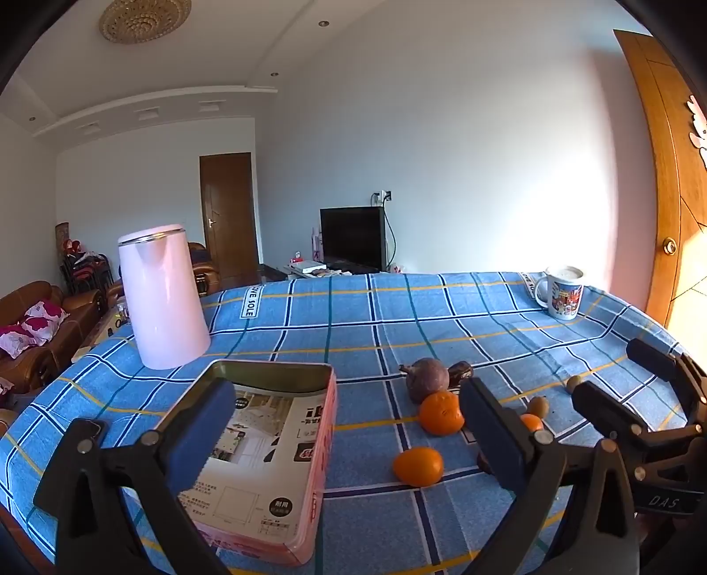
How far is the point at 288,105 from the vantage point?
263.6cm

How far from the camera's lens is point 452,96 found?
1109mm

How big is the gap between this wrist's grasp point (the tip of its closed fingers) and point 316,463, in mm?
89

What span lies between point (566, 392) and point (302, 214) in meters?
3.01

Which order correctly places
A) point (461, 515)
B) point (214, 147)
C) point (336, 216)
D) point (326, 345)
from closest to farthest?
point (461, 515)
point (326, 345)
point (336, 216)
point (214, 147)

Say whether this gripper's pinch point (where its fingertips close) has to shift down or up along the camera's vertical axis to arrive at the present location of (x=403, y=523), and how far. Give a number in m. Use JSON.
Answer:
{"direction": "down", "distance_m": 0.125}

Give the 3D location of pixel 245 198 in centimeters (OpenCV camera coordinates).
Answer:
(-167.1, -172.3, 404.0)

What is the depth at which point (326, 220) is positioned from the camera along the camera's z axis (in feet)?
7.15

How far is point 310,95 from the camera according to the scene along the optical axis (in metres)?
2.20

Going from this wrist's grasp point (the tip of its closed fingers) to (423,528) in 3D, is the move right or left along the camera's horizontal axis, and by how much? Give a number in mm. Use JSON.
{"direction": "right", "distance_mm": 56}

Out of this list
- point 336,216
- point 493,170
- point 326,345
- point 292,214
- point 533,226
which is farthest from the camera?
point 292,214

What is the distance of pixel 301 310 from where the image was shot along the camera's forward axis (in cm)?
49.8

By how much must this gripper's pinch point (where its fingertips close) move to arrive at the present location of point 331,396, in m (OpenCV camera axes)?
(-0.013, 0.053, 0.112)

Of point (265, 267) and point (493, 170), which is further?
point (265, 267)

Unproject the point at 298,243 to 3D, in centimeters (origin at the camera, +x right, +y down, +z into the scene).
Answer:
(-56.9, -71.8, 317.4)

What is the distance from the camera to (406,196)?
1652mm

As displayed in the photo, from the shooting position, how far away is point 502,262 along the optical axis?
1.23 metres

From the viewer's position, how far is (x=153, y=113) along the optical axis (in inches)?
92.99

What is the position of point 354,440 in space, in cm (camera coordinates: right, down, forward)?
(0.8, 13.1, 23.3)

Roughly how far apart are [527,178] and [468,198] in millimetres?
379

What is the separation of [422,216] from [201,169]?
145.01 inches

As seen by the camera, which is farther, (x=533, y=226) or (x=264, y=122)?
(x=264, y=122)

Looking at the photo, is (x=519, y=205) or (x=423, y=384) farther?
(x=519, y=205)

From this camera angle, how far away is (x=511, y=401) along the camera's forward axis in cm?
25.3

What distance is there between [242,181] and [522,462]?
4728 mm

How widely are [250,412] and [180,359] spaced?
0.593 ft

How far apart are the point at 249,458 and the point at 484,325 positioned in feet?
1.40
